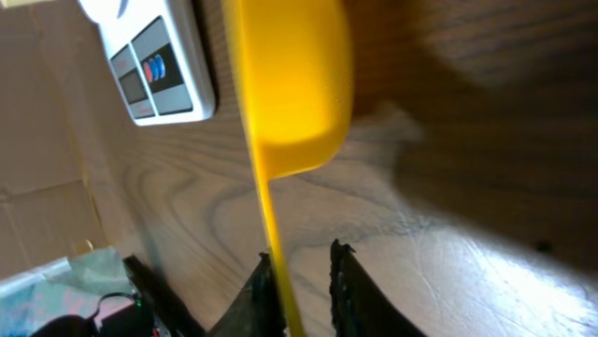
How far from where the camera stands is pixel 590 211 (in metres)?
0.071

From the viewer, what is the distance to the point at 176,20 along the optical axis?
165 millimetres

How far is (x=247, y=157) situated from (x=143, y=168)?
9.49 inches

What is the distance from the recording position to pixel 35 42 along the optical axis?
76.2cm

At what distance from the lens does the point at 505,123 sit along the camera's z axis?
0.079 m

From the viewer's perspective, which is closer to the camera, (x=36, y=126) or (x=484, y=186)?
(x=484, y=186)

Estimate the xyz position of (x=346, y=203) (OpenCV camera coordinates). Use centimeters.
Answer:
(2.2, 1.6, 13.0)

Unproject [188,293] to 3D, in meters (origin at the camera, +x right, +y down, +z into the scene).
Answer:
(-0.131, 0.153, 0.366)

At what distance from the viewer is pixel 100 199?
29.60 inches

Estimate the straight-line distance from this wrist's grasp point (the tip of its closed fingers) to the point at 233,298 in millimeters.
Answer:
192

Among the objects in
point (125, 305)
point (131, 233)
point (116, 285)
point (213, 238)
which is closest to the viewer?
point (213, 238)

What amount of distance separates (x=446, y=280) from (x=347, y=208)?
46mm

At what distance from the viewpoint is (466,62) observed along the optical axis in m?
0.082

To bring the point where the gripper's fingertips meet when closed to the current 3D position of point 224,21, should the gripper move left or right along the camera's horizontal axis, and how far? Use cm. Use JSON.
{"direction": "left", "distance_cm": 3.8}

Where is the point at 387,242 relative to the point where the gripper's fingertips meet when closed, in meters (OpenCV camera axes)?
(0.036, -0.005, 0.025)

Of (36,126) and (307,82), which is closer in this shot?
(307,82)

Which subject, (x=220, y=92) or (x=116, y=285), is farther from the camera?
(x=116, y=285)

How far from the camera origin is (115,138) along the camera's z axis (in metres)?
0.437

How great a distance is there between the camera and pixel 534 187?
0.078m

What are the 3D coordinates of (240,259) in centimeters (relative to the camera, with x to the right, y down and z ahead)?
(-4.2, 7.0, 22.8)

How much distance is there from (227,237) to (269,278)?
16.1 centimetres

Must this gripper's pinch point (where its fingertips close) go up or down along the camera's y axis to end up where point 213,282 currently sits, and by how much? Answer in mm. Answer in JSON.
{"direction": "down", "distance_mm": 75}

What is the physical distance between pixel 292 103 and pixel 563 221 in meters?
0.079

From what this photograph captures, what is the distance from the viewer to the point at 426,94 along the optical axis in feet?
0.305

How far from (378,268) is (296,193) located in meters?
0.053

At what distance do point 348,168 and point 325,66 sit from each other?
0.145 ft

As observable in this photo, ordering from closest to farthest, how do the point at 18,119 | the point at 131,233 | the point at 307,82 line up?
1. the point at 307,82
2. the point at 131,233
3. the point at 18,119
